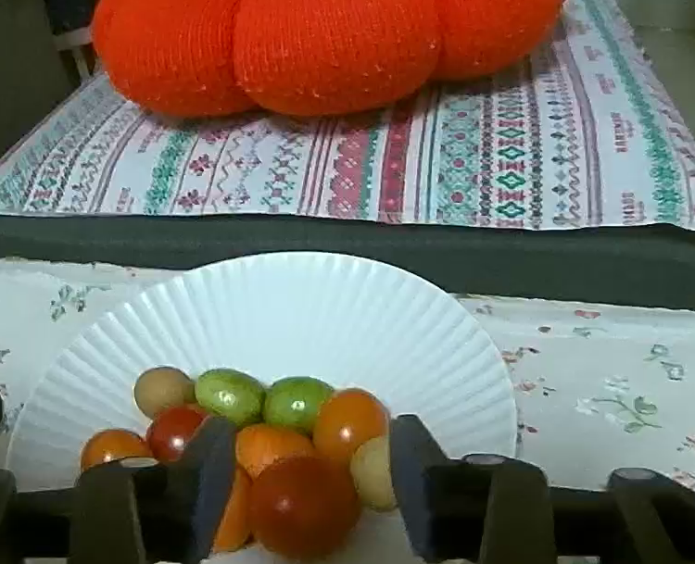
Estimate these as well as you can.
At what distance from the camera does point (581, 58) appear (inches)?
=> 19.6 inches.
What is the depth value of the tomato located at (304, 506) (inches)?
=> 9.2 inches.
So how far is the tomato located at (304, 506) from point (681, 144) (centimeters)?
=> 33.6 centimeters.
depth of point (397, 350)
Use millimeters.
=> 318 millimeters.
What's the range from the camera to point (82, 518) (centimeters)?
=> 7.7 centimeters.
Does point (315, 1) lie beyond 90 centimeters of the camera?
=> No.
